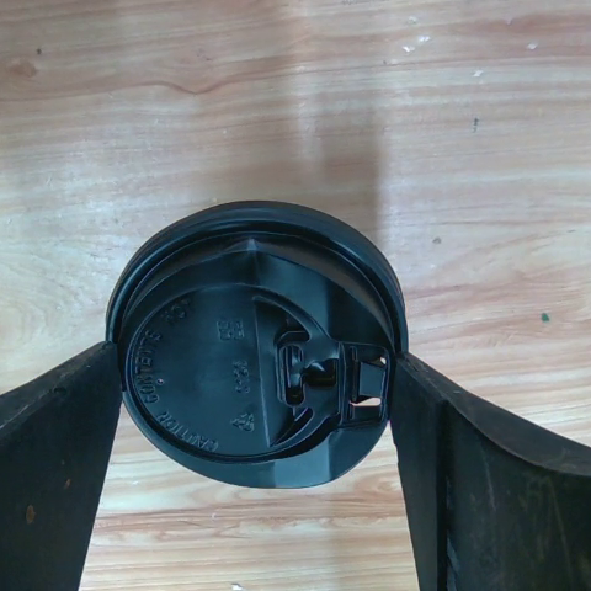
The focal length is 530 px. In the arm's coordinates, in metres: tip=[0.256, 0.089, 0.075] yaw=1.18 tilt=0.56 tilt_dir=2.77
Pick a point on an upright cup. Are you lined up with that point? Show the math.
Upright cup: at (238, 296)
Going straight down, the gripper lands at: (254, 356)
Gap right in the picture ≈ -0.003 m
Gap up in the picture ≈ 0.020 m
Picture right, in the arm's axes = (cos(yaw), sin(yaw)) = (cos(1.18), sin(1.18)) = (0.381, 0.925)
Picture up, in the arm's axes = (-sin(yaw), cos(yaw)) = (-0.925, 0.381)
Move = gap right × picture right + gap up × picture up = -0.003 × (0.381, 0.925) + 0.020 × (-0.925, 0.381) = (-0.020, 0.005) m
Goal = tip + move = (0.256, 0.089) + (-0.020, 0.005) = (0.236, 0.094) m
Length of the move = √((-0.020)² + 0.005²) = 0.021 m
Lined up (within 0.02 m)? 0.021 ≥ 0.02, so no
